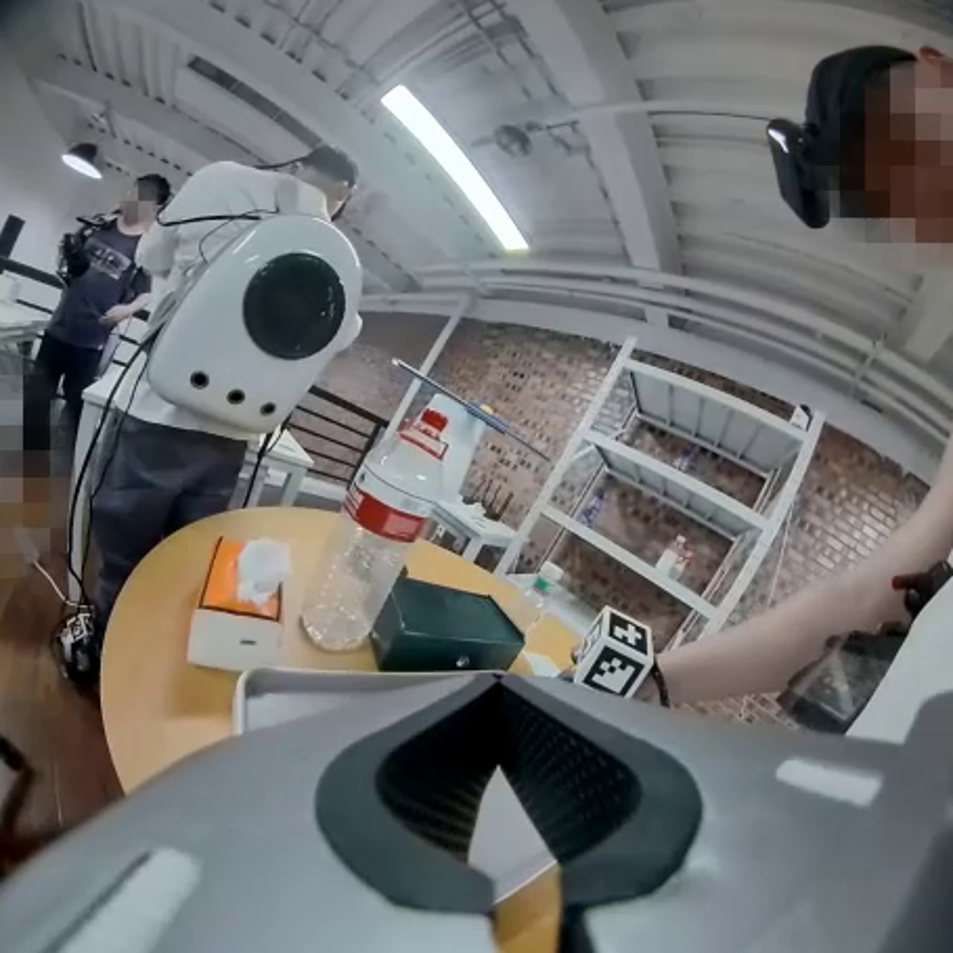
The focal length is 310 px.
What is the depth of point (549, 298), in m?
2.508
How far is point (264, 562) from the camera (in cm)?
30.7
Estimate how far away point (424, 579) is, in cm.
73.2
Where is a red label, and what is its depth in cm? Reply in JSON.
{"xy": [365, 510], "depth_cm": 34.9}
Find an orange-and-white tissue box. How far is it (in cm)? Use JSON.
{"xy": [235, 635], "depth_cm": 24.8}
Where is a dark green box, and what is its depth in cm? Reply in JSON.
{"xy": [430, 627], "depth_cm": 42.6}
